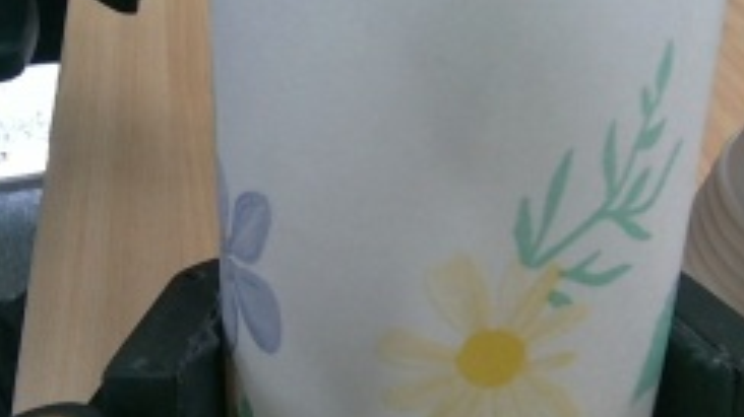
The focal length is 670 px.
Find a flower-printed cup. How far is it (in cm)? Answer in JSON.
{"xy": [468, 41], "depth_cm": 4.9}
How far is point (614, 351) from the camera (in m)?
0.061
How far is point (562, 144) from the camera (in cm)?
5.2
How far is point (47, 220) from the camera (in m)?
0.300
